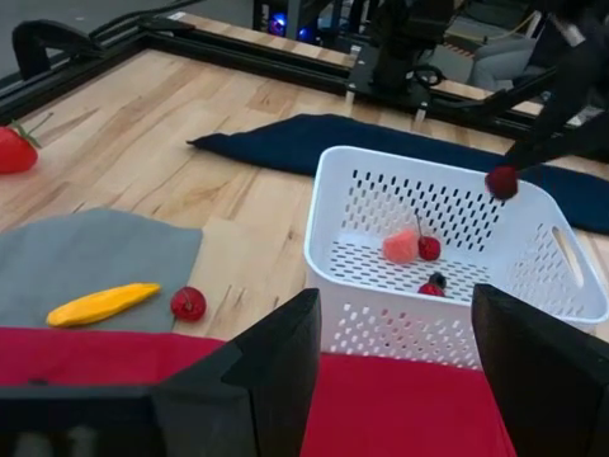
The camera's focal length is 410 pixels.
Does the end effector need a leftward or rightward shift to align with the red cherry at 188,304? The red cherry at 188,304? left.
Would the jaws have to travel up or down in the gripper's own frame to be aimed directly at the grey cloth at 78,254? Move down.
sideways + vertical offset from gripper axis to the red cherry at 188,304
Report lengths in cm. Go 12.5 cm left and 8.5 cm down.
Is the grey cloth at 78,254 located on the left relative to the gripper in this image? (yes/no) Yes.
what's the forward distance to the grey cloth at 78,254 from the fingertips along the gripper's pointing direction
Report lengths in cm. About 17.2 cm, forward only.
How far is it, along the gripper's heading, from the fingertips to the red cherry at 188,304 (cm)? Still 14.8 cm.
